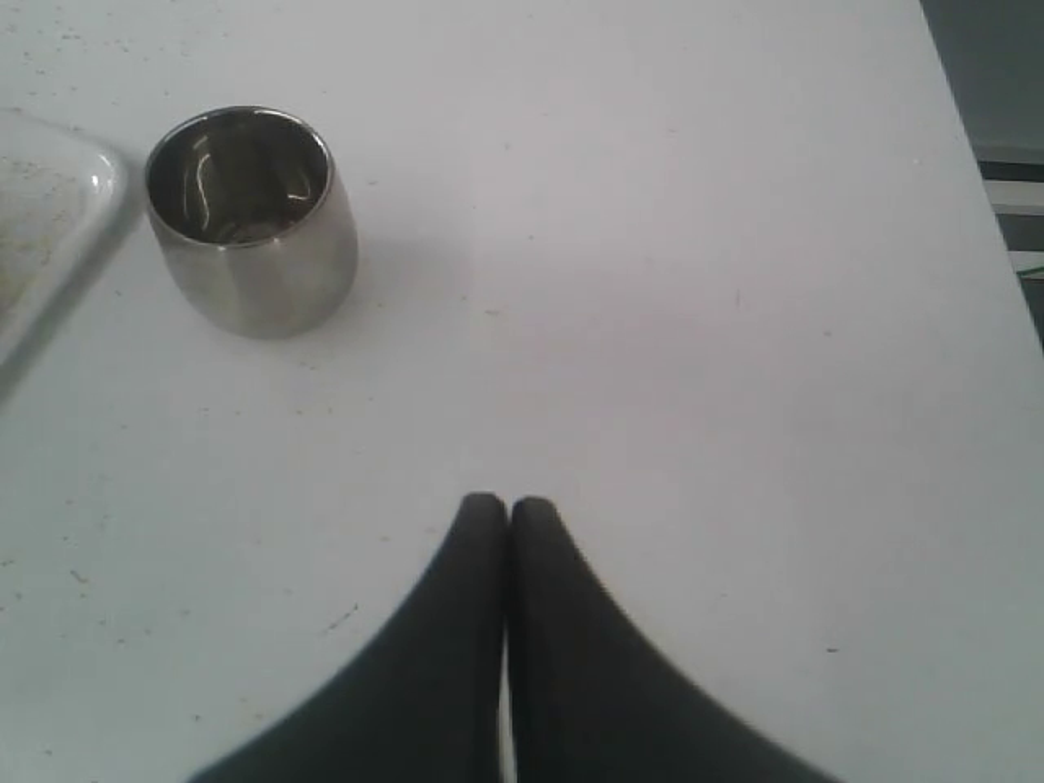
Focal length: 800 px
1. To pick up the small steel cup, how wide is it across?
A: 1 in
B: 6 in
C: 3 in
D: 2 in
C
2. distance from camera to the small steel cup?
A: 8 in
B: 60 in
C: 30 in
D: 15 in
D
